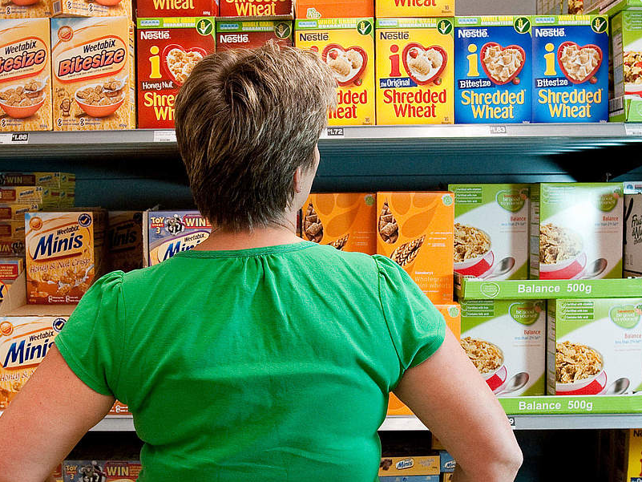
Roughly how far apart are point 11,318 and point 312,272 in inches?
43.9

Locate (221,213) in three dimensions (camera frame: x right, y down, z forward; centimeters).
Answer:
(-15, -4, 109)

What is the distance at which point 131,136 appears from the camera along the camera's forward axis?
1.76 metres

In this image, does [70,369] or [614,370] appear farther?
[614,370]

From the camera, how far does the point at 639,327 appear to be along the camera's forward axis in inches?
76.3

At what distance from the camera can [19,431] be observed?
1022 mm

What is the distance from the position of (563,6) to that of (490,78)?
63 centimetres

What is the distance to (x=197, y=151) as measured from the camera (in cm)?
106

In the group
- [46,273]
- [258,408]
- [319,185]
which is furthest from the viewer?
[319,185]

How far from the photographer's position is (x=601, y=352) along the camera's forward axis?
6.32 ft

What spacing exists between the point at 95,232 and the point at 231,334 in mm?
1078

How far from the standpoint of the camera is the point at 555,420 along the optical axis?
189 centimetres

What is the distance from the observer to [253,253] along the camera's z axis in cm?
106

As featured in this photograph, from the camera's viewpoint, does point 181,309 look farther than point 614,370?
No

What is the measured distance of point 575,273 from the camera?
1.98 metres

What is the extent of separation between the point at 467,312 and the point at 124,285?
3.73 ft

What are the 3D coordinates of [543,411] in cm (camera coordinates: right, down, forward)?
(59, 45, 190)

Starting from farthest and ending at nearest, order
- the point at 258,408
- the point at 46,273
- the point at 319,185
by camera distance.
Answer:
1. the point at 319,185
2. the point at 46,273
3. the point at 258,408

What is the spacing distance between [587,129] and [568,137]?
0.05m

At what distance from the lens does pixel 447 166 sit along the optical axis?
248cm

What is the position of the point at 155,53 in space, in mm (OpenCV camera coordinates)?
(-430, -488, 1834)

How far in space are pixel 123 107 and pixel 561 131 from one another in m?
1.12

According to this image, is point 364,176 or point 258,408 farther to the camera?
point 364,176
